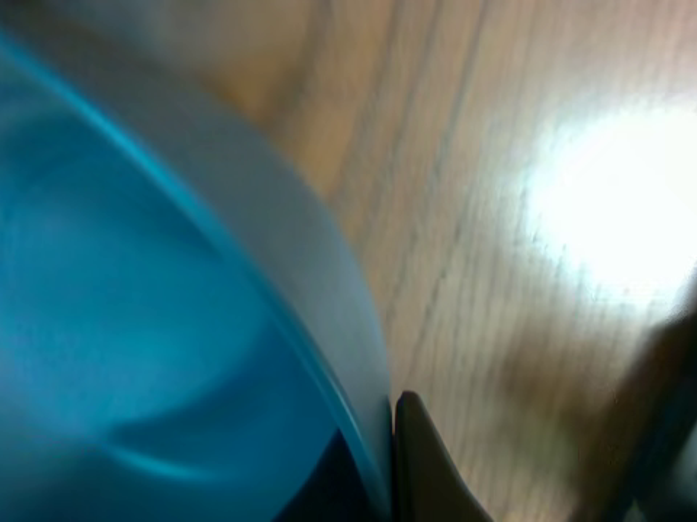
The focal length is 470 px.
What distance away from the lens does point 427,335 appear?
0.20 m

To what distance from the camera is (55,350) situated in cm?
14.3

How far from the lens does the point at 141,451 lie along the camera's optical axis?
148mm

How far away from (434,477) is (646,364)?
18.5 centimetres

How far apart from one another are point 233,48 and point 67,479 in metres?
0.14

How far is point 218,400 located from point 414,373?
0.312ft

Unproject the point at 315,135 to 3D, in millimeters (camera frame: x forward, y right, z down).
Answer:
(167, -11, -44)

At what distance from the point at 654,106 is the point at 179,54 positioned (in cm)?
16.2

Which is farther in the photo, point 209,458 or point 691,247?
point 691,247

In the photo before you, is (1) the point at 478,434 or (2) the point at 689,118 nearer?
(2) the point at 689,118

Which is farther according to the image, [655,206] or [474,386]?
[474,386]

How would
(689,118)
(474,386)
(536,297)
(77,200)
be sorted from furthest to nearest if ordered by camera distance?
(474,386) > (536,297) > (689,118) > (77,200)

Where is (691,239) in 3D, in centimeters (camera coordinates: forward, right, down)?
(17.3, 13.4, -0.8)

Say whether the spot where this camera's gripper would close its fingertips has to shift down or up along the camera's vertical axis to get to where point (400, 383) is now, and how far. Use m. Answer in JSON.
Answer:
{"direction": "down", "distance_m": 0.020}

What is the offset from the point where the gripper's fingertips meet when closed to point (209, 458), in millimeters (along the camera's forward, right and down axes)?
(48, -47, 24)

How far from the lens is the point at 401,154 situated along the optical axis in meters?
0.17

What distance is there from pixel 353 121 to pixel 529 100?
0.06m

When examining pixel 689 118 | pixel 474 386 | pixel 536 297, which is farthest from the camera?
pixel 474 386

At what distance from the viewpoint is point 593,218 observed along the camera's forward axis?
0.17m

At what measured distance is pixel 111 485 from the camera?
146 millimetres

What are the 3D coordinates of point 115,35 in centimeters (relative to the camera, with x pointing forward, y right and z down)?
(15.8, -7.6, -7.4)

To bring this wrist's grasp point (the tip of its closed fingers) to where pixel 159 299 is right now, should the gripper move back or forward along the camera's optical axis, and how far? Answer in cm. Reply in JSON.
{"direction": "forward", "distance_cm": 4.0}

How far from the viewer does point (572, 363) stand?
20.1 centimetres

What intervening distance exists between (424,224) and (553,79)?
0.07 metres

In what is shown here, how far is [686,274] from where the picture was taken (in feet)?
0.59

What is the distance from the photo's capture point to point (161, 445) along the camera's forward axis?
0.15 meters

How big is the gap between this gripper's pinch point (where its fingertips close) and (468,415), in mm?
137
